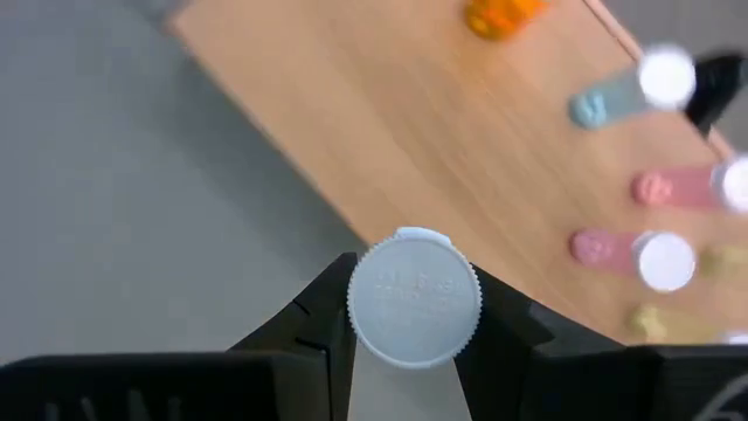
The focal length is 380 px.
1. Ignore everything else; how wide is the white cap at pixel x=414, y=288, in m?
0.025 metres.
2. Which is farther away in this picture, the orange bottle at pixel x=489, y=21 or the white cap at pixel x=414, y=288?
The orange bottle.
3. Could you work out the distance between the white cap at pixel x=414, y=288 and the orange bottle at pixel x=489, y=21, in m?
0.199 metres.
